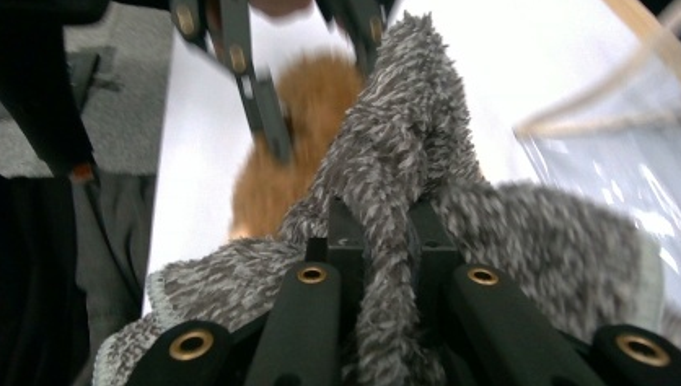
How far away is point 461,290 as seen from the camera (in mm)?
65

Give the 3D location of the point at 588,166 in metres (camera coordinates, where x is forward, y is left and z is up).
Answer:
(0.293, -0.207, 0.022)

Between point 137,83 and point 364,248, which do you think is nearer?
point 364,248

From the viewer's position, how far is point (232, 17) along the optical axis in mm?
136

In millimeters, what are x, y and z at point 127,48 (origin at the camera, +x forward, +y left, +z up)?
(1283, 777, 531)

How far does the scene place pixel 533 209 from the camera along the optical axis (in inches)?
3.58

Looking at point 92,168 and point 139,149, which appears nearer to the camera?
point 92,168

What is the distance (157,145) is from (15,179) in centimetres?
79.3

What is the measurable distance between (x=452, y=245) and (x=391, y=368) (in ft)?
0.090

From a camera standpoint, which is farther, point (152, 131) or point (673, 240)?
point (152, 131)

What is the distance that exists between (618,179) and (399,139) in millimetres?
290

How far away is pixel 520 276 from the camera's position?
3.45 inches

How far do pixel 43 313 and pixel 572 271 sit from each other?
34.1 cm

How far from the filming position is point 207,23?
14.3 cm

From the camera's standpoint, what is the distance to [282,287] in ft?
0.217

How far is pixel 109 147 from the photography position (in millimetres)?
1054

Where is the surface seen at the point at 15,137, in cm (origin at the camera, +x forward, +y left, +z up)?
(106.0, 98.1, 16.7)

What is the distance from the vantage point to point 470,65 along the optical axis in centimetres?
35.0

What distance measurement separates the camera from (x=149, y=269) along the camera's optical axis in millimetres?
219

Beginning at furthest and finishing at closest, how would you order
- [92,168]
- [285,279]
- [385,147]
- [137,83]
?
1. [137,83]
2. [92,168]
3. [385,147]
4. [285,279]

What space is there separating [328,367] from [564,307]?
6.5 cm

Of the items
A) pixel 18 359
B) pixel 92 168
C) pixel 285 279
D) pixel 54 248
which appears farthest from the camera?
pixel 92 168

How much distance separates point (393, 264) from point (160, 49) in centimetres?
149.1
